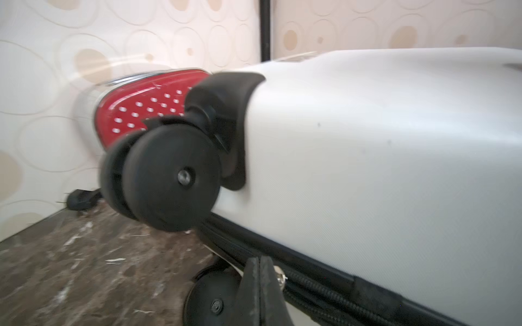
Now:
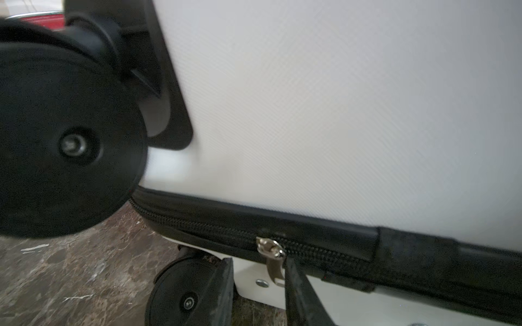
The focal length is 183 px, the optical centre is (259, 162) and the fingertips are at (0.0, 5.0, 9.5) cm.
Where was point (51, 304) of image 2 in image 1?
[125, 313]
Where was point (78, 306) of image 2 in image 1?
[144, 319]
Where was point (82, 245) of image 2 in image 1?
[147, 264]
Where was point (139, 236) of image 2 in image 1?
[190, 263]
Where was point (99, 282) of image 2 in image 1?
[159, 301]
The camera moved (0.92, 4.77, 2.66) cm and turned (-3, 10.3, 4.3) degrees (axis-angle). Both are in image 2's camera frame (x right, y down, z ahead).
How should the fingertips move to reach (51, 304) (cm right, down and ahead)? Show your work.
In image 1: (125, 313)
Lens distortion: small
With the camera's turn undone = (125, 313) rotated by (3, -10.3, -4.3) degrees = (88, 331)
Parallax in x = 88 − 51 = 37 px
Pixels from centre = 88 − 259 = -171 px
Depth = (focal length × move right − pixels from centre × move ahead) ÷ parallax = (183 × 0.92 − (-171) × 2.66) ÷ 37 = (168.36 − (-454.86)) ÷ 37 = 623.22 ÷ 37 = 16.8 cm
Right of the camera ≈ -19.2 cm
Down from the camera ≈ 12.2 cm
From the fingertips = (right, down, depth) − fingertips = (-19.2, 12.2, 16.8) − (0.0, 5.0, 9.5) = (-19.2, 7.2, 7.3) cm
Between the fingers? no
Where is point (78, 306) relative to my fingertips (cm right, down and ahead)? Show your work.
In image 1: (144, 319)
Lens distortion: small
With the camera's turn undone = (144, 319) rotated by (3, -10.3, -4.3) degrees = (113, 332)
Parallax in x = 113 − 78 = 35 px
Pixels from centre = 113 − 259 = -146 px
Depth = (focal length × move right − pixels from centre × move ahead) ÷ parallax = (183 × 0.92 − (-146) × 2.66) ÷ 35 = (168.36 − (-388.36)) ÷ 35 = 556.72 ÷ 35 = 15.9 cm
Right of the camera ≈ -15.7 cm
Down from the camera ≈ 11.8 cm
From the fingertips = (right, down, depth) − fingertips = (-15.7, 11.8, 15.9) − (0.0, 5.0, 9.5) = (-15.7, 6.8, 6.4) cm
Between the fingers? no
